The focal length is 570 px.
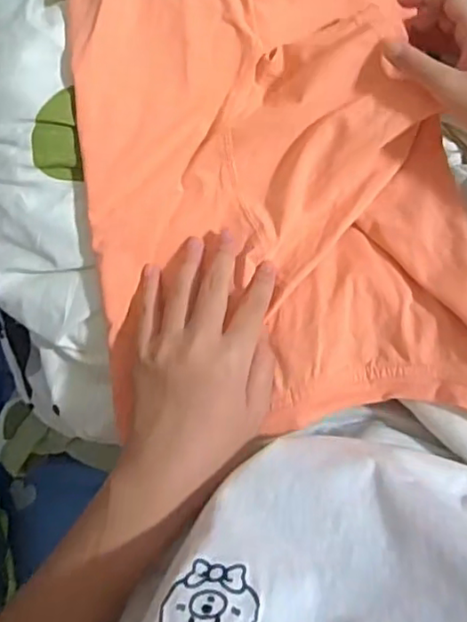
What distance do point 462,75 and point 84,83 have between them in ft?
0.82

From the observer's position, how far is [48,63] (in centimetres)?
36.7

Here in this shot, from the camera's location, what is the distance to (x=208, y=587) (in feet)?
0.98

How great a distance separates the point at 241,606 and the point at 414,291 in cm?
20.6

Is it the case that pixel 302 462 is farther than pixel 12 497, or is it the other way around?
pixel 12 497

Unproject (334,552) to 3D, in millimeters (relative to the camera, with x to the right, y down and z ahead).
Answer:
(49, 107, 311)

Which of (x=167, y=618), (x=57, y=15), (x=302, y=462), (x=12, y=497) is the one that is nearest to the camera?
(x=167, y=618)

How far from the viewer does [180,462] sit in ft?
1.15

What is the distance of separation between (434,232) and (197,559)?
0.24m

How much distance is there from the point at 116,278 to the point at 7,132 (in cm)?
12.4

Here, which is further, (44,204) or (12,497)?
(12,497)

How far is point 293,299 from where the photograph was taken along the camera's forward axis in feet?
1.31

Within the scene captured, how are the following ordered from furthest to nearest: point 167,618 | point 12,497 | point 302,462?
1. point 12,497
2. point 302,462
3. point 167,618

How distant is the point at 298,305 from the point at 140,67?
0.20m

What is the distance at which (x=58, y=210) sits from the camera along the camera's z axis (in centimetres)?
39.8

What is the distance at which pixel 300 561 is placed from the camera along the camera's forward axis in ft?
1.01

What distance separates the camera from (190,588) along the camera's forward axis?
0.30 m

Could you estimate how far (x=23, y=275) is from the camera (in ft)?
1.39

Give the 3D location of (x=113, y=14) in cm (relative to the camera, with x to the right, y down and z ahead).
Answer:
(-8.5, -20.6, 36.0)

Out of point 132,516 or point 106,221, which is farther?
point 106,221

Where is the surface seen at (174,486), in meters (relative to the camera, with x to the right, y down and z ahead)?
(-0.031, 0.088, 0.350)

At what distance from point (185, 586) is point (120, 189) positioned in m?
0.23

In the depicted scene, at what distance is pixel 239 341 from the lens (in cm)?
35.5
